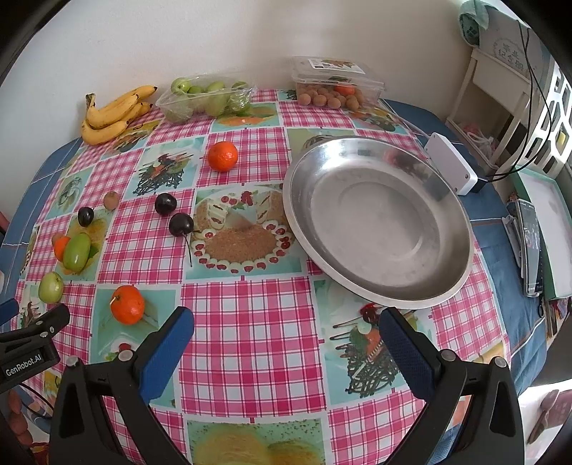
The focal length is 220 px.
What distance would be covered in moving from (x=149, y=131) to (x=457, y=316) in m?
0.57

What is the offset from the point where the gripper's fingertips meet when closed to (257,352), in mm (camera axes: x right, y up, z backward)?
(-23, -52, -36)

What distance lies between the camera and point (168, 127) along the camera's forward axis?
335mm

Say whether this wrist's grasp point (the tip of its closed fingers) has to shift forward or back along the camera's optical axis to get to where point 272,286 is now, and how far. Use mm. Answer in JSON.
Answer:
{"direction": "forward", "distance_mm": 67}

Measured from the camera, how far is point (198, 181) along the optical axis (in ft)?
0.85

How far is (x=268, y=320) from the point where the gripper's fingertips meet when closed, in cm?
5.9

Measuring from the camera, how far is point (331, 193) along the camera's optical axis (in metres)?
0.25

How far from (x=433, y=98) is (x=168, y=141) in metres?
0.67

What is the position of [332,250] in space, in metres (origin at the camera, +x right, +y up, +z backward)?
(0.047, -0.005, -0.215)

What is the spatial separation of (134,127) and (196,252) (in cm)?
39.5

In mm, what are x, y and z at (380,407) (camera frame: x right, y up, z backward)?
(82, -139, -138)

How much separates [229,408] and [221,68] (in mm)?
580

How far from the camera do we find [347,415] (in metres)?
0.14

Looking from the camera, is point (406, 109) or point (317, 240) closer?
point (317, 240)

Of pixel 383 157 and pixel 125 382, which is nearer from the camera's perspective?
pixel 125 382

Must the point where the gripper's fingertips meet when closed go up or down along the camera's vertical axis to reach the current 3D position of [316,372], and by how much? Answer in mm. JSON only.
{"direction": "down", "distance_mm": 67}

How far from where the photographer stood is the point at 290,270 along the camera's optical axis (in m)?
0.20

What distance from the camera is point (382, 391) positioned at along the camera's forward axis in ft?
0.48

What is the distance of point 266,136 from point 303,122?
0.245ft

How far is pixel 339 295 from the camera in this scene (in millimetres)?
192

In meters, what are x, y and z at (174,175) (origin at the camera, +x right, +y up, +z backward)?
(-0.153, 0.098, -0.267)

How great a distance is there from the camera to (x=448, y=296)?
0.16m

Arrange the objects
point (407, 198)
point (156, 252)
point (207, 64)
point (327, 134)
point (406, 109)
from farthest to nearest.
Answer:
point (406, 109) → point (207, 64) → point (327, 134) → point (407, 198) → point (156, 252)

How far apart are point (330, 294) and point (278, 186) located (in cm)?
13.9

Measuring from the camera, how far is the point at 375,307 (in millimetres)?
187

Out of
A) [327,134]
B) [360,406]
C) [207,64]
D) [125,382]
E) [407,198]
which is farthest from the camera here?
[207,64]

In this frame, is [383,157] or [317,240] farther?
[383,157]
